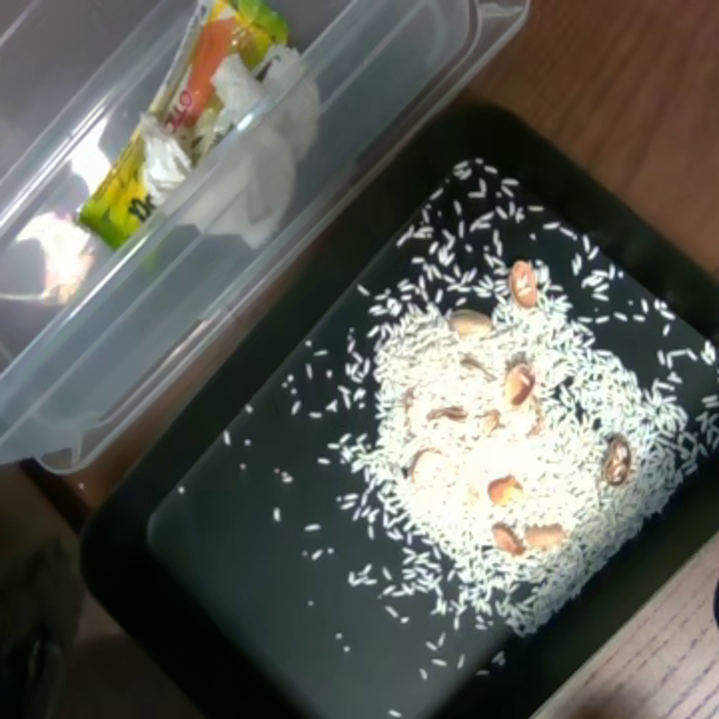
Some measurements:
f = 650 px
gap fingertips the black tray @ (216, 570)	24 cm
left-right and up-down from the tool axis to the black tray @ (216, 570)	left: 8 cm; down: 15 cm
